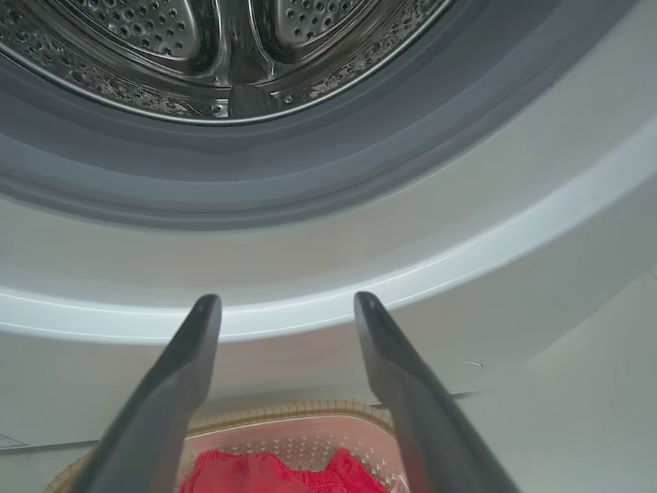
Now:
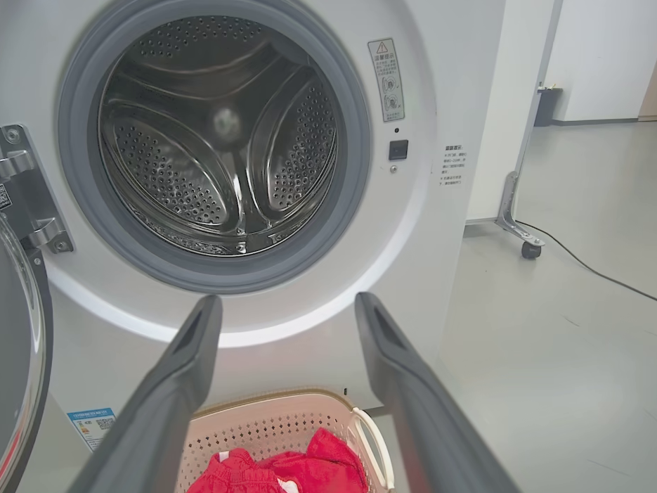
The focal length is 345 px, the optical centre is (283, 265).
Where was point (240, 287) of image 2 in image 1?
[220, 219]
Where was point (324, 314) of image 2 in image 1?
[406, 285]
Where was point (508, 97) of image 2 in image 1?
out of view
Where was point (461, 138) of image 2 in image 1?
out of view
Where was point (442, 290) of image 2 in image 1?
[652, 255]
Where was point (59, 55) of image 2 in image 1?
out of view
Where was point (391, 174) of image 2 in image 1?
out of view
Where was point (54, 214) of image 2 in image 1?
out of view
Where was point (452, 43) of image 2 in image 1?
out of view
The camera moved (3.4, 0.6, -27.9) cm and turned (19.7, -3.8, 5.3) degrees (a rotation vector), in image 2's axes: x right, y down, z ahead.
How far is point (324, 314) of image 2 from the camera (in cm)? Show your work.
Match in image 1: (406, 285)
Lens distortion: small
With the camera's turn undone = (406, 285) rotated by (-19.7, 3.8, -5.3) degrees = (451, 399)
Disparity in x = 451 − 324 = 127 px
Pixels from centre = 451 − 283 = 168 px
Depth = (focal length × move right − pixels from centre × move ahead) ÷ disparity = (345 × 3.4 − 168 × (-27.9)) ÷ 127 = (1173 − (-4687.2)) ÷ 127 = 5860.2 ÷ 127 = 46.1 cm
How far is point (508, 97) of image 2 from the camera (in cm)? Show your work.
Match in image 1: out of view, so can't triangulate
Estimated depth ≈ 92.3 cm
